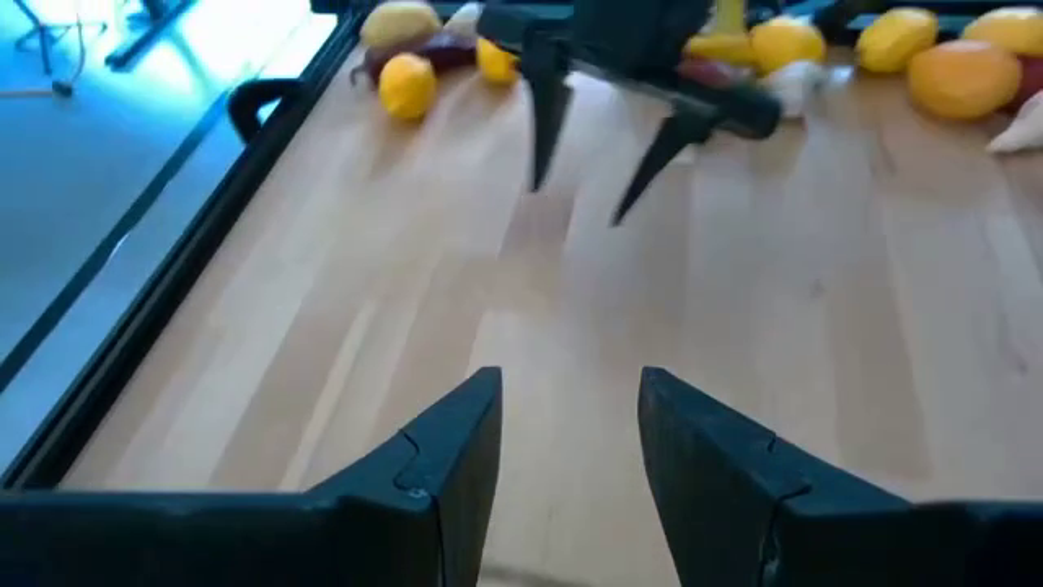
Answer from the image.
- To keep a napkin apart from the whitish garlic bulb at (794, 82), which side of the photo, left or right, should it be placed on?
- left
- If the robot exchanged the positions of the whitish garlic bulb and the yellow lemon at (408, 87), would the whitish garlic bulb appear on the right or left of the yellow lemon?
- left
